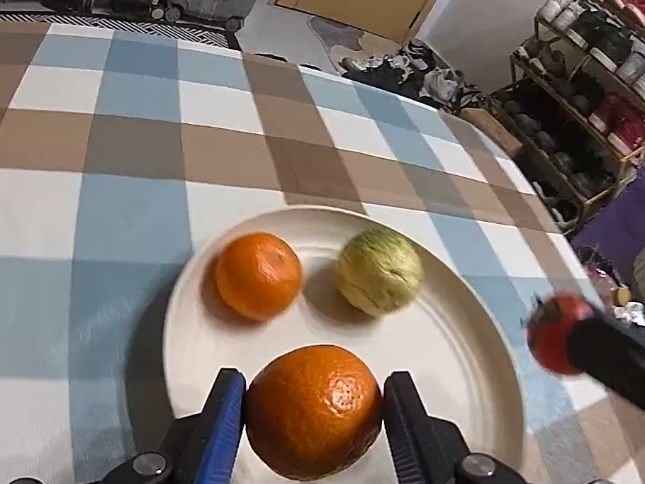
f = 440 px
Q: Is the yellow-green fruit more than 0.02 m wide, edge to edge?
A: Yes
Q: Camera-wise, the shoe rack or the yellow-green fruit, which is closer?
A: yellow-green fruit
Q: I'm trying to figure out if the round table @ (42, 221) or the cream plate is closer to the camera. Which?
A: round table
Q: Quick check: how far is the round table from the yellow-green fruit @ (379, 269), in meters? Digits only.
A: 0.177
